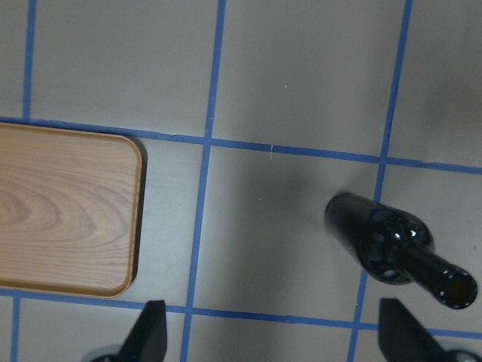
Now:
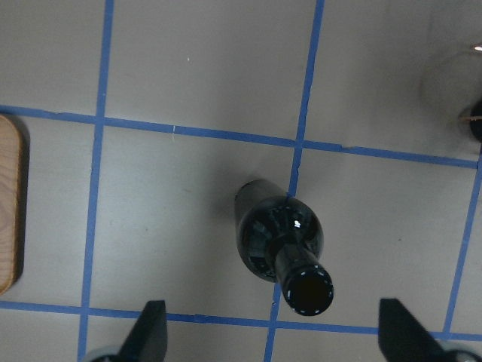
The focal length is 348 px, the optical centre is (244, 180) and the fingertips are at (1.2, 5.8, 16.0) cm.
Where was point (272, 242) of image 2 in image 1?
[401, 250]
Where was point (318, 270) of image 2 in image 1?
[462, 272]
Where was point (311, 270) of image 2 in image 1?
[456, 272]
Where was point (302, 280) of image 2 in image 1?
[452, 281]
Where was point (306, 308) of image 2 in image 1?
[459, 303]
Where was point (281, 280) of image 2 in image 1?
[423, 281]
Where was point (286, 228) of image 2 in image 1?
[405, 238]
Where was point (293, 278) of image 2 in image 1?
[443, 280]
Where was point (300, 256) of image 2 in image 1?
[436, 260]
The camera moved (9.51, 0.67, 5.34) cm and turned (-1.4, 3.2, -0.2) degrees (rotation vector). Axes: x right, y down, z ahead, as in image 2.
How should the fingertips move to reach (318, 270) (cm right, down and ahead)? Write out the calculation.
Match in image 1: (462, 272)
Lens distortion: small
Without the rotation = (462, 272) rotated by (1.4, -3.2, 0.2) degrees = (434, 261)
Parallax in x = 434 − 318 = 116 px
Pixels from centre = 434 − 244 = 190 px
Depth = (focal length × move right − pixels from centre × move ahead) / parallax = (348 × 9.51 − 190 × 5.34) / 116 = (3309.48 − 1014.6) / 116 = 2294.88 / 116 = 19.8 cm
Right of the camera = (x − centre x) × depth / focal length = (318 − 244) × 19.8 / 348 = 4.2 cm
Down from the camera = (y − centre y) × depth / focal length = (270 − 180) × 19.8 / 348 = 5.1 cm
From the fingertips = (right, down, depth) − fingertips = (4.2, 5.1, 19.8) − (1.2, 5.8, 16.0) = (3.0, -0.7, 3.8) cm
Between the fingers? no
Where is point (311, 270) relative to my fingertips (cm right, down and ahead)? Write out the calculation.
Match in image 1: (456, 272)
Lens distortion: small
Without the rotation = (456, 272) rotated by (1.4, -3.2, 0.2) degrees = (429, 261)
Parallax in x = 429 − 311 = 118 px
Pixels from centre = 429 − 244 = 185 px
Depth = (focal length × move right − pixels from centre × move ahead) / parallax = (348 × 9.51 − 185 × 5.34) / 118 = (3309.48 − 987.9) / 118 = 2321.58 / 118 = 19.7 cm
Right of the camera = (x − centre x) × depth / focal length = (311 − 244) × 19.7 / 348 = 3.8 cm
Down from the camera = (y − centre y) × depth / focal length = (270 − 180) × 19.7 / 348 = 5.1 cm
From the fingertips = (right, down, depth) − fingertips = (3.8, 5.1, 19.7) − (1.2, 5.8, 16.0) = (2.6, -0.7, 3.7) cm
Between the fingers? no
